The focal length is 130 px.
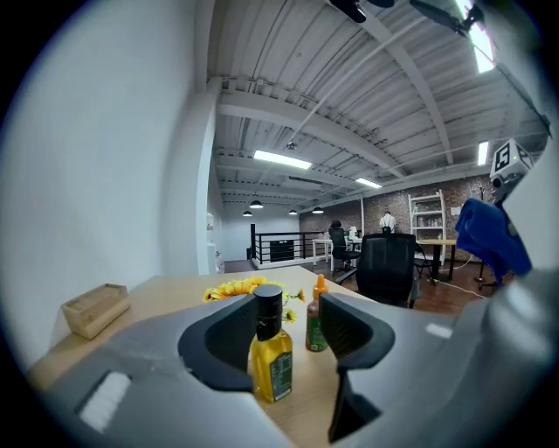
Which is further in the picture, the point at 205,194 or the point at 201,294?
the point at 205,194

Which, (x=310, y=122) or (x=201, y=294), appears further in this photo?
(x=310, y=122)

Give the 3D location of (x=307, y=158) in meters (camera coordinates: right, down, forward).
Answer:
(0.678, -1.803, 3.302)

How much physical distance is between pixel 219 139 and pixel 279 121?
151.9 centimetres

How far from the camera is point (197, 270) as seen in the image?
0.96 metres

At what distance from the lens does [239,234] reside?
486.5 cm

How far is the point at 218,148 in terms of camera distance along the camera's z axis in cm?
267.0

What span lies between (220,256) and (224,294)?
3138 mm

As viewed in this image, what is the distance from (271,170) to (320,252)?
11.074ft

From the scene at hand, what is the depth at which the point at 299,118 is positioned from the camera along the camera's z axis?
5.386 feet

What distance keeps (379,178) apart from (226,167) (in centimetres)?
493.4

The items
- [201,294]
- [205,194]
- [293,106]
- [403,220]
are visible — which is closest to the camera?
[201,294]

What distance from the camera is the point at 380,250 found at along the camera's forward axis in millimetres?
979

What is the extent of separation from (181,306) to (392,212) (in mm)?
5486

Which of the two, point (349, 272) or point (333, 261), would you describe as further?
point (333, 261)

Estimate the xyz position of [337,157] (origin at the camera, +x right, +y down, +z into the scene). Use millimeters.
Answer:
(1473, -1816, 3111)

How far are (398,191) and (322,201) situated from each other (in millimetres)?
2930

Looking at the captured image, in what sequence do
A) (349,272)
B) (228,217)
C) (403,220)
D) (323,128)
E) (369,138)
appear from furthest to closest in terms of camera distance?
(228,217) → (403,220) → (369,138) → (323,128) → (349,272)

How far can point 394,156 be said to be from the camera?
8.626 feet

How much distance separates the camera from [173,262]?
0.88 m

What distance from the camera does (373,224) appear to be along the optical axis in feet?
14.72

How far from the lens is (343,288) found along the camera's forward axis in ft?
1.79

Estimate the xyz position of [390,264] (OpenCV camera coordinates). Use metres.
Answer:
(0.880, 0.316, 0.865)
